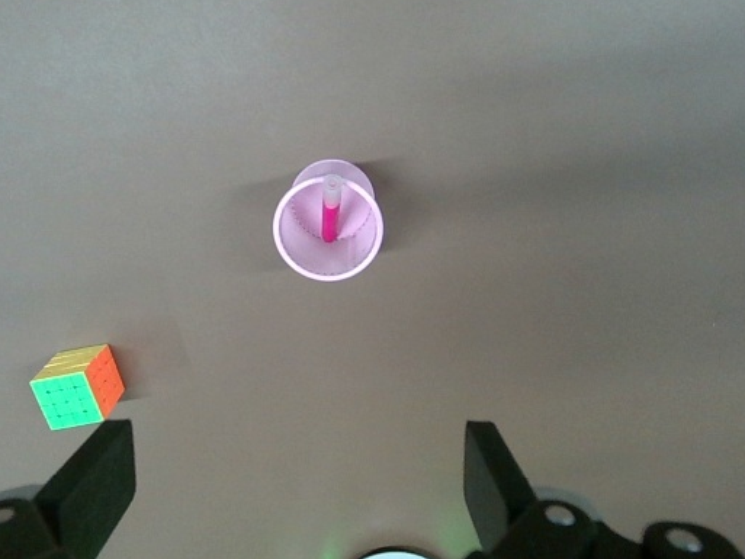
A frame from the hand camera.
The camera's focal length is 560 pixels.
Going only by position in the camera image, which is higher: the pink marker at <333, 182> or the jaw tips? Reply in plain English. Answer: In the camera image, the pink marker at <333, 182> appears higher than the jaw tips.
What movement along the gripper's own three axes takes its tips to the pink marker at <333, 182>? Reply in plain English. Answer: The end effector reaches the pink marker at <333, 182> with its fingertips after moving 0.8 cm to the right, 8.5 cm up and 28.9 cm forward.
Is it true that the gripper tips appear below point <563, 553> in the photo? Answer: No.
